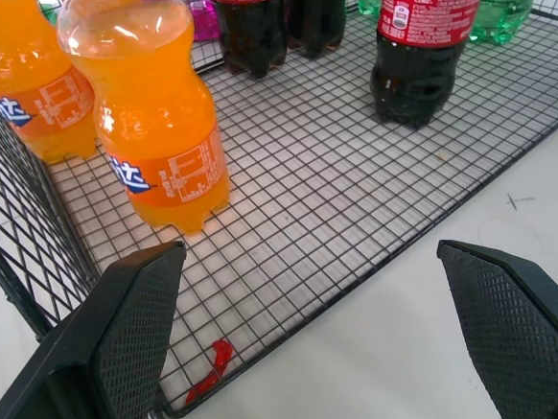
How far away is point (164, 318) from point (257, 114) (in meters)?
0.25

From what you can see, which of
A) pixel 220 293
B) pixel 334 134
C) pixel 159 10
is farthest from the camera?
pixel 334 134

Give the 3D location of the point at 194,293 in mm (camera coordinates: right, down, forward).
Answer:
(-48, 47, 211)

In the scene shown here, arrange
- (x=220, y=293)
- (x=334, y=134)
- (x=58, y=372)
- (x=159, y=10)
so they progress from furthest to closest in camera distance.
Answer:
(x=334, y=134) > (x=220, y=293) > (x=159, y=10) > (x=58, y=372)

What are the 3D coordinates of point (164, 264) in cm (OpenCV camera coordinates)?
(-2.7, 1.3, 9.0)

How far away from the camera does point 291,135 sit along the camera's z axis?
29.4 cm

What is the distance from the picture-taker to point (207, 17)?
1.172 ft

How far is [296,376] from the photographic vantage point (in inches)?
6.90

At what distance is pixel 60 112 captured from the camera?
0.808ft

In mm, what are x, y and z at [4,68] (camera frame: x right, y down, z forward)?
(-161, -83, 220)

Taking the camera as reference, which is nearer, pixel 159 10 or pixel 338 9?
pixel 159 10

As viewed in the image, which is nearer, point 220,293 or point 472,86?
point 220,293

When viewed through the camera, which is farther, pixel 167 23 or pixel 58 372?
pixel 167 23

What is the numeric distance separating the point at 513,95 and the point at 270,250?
0.24m

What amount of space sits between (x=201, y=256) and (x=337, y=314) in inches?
3.42

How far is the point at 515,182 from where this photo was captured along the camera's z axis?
245mm

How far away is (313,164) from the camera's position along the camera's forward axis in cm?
27.1

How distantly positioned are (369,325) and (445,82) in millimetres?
180

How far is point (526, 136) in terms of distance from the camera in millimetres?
274

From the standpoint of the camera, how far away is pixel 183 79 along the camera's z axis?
0.596ft

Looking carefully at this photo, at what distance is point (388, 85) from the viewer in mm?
270

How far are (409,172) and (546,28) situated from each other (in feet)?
0.87

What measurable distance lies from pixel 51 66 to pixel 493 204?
0.28m
